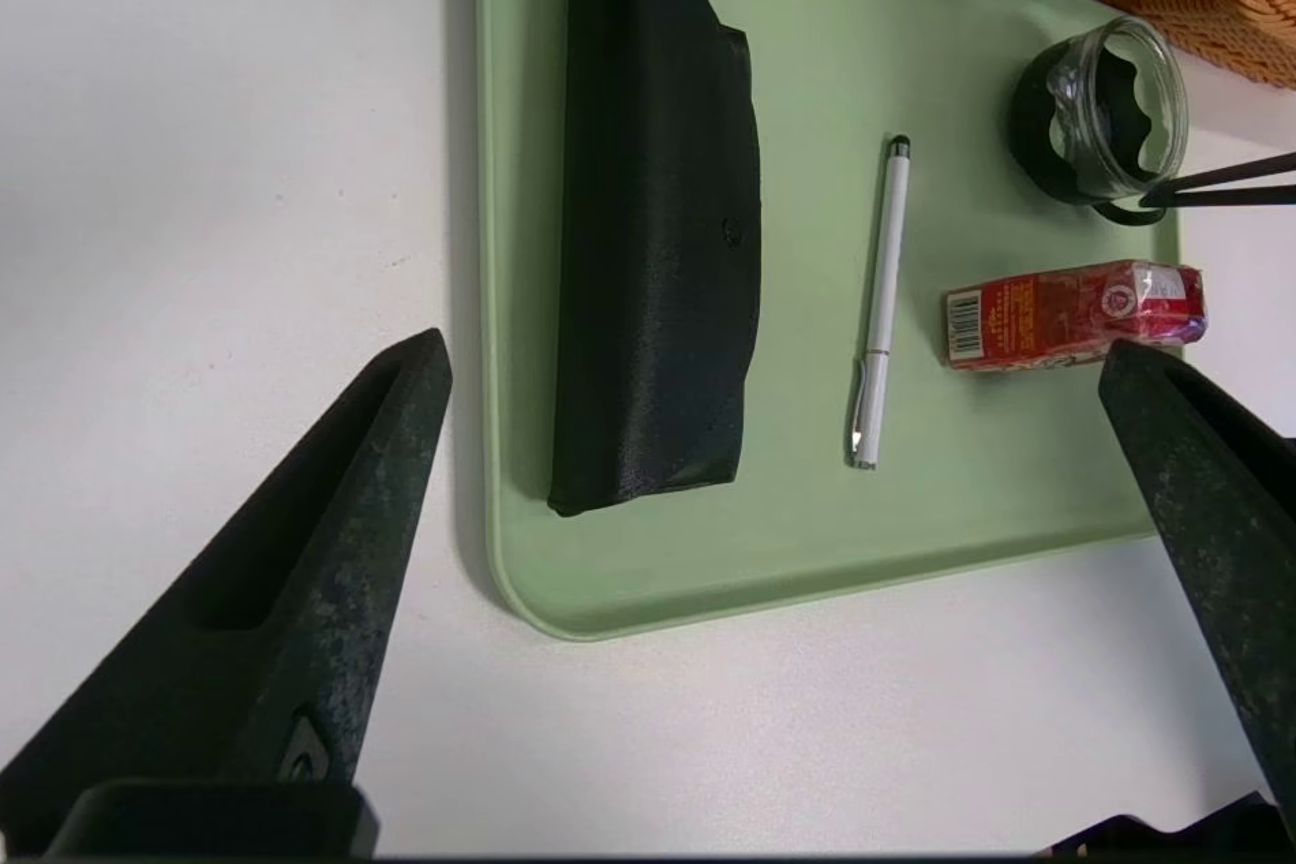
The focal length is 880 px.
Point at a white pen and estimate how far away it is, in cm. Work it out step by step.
Pixel: (884, 291)
Edge pixels: (861, 467), (904, 135)
Apparent size = √((904 − 861)² + (467 − 135)²) = 335 px
Actual size ≈ 13.8 cm
Depth = focal length × actual size / apparent size = 880 × 13.8 / 335 = 36.3 cm
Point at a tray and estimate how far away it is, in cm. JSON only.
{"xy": [896, 29], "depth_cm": 37.3}
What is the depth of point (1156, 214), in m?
0.429
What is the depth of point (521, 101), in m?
0.280
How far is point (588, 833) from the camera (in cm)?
28.5
